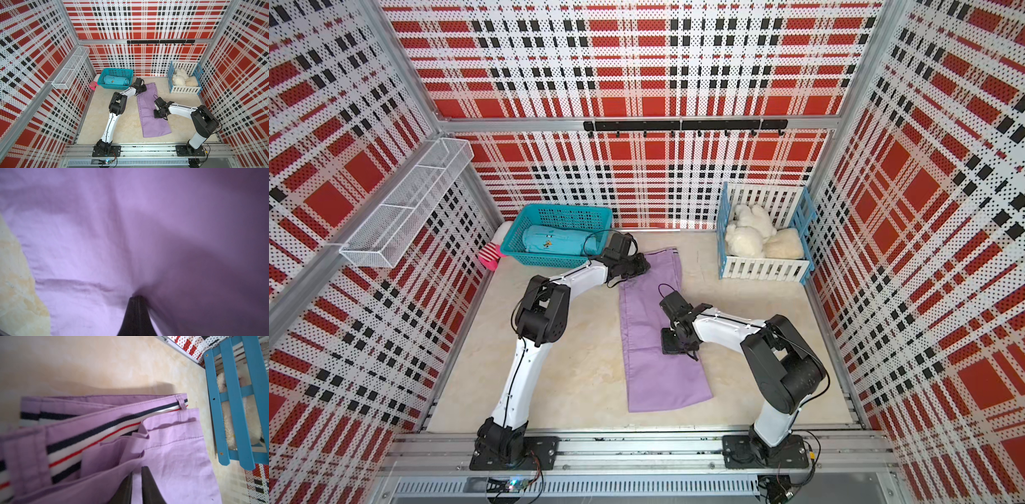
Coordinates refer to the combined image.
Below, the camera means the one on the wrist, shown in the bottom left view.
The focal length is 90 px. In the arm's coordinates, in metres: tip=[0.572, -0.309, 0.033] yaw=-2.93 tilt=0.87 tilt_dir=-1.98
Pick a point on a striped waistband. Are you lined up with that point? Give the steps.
Striped waistband: at (101, 434)
Where the gripper would land if it went straight down: (135, 472)
Error right in the image ≈ -0.034 m
Error up in the image ≈ 0.035 m
Image right, in the arm's axes = (cos(yaw), sin(yaw)) = (cos(-2.93), sin(-2.93)) = (-0.978, -0.210)
Image up, in the arm's axes = (-sin(yaw), cos(yaw)) = (0.210, -0.978)
Move = error right × image right + error up × image up = -0.034 × (-0.978, -0.210) + 0.035 × (0.210, -0.978) = (0.041, -0.027) m
Target = tip + move = (0.572, -0.309) + (0.041, -0.027) = (0.613, -0.336) m
Length of the move = √(0.041² + (-0.027)²) = 0.049 m
Lined up (within 0.02 m)? 0.049 ≥ 0.02, so no
